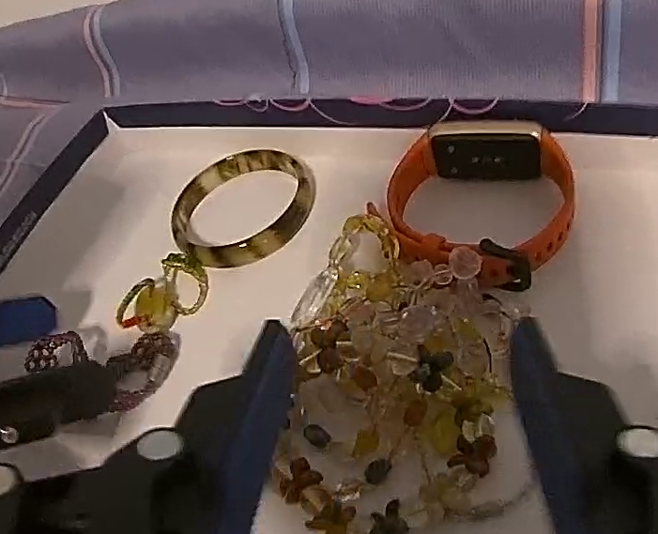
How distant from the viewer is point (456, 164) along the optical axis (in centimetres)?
20.9

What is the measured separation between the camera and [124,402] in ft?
0.638

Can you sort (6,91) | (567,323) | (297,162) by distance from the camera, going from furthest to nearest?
(6,91)
(297,162)
(567,323)

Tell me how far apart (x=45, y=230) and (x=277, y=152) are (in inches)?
4.89

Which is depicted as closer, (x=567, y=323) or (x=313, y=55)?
(x=567, y=323)

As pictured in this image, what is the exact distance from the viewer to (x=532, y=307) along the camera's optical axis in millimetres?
174

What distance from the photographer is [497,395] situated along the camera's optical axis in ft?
0.520

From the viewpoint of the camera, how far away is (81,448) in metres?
0.190

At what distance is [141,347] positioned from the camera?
0.685ft

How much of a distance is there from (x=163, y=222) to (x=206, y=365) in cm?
8.3

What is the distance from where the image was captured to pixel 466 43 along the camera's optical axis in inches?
10.52

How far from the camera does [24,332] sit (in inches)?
7.85

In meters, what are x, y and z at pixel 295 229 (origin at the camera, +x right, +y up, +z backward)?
(-0.013, 0.014, -0.223)

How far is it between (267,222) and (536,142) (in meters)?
0.110

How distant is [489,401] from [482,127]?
0.098 meters

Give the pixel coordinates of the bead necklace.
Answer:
[393,410]

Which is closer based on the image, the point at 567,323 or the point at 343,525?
the point at 343,525

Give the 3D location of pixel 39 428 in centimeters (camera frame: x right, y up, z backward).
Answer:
(-8.3, -4.8, -14.5)
